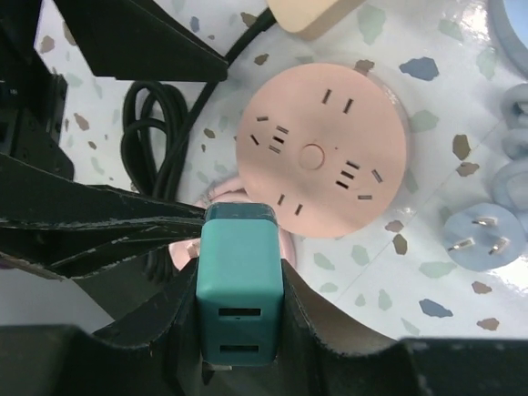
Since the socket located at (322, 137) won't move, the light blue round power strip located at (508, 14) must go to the left in the image to meet it.
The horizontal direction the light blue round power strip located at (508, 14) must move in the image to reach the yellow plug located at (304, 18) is left.
